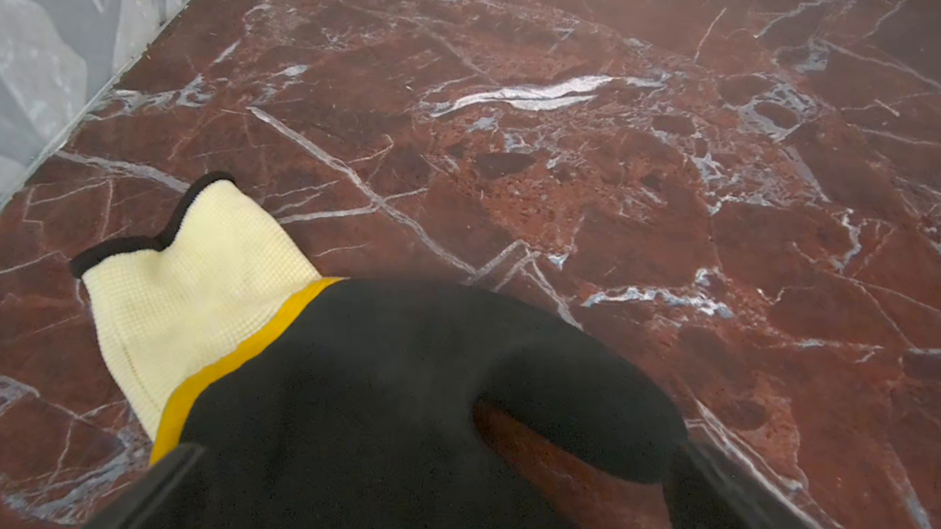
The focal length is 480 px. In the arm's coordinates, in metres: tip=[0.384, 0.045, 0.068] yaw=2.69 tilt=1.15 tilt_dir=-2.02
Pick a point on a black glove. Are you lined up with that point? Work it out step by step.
Black glove: at (387, 401)
Where the gripper would land if lowered vertically: (439, 496)
Offset right in the picture ≈ -0.014 m
Offset up in the picture ≈ 0.022 m
Picture right, in the arm's axes = (cos(yaw), sin(yaw)) = (cos(2.69), sin(2.69)) = (-0.900, 0.436)
Picture up, in the arm's axes = (-sin(yaw), cos(yaw)) = (-0.436, -0.900)
Move = offset right × picture right + offset up × picture up = -0.014 × (-0.900, 0.436) + 0.022 × (-0.436, -0.900) = (0.003, -0.026) m
New position = tip + move = (0.384, 0.045) + (0.003, -0.026) = (0.387, 0.019) m
Length of the move = √(0.003² + (-0.026)²) = 0.026 m
Lined up (within 0.02 m)? 0.026 ≥ 0.02, so no
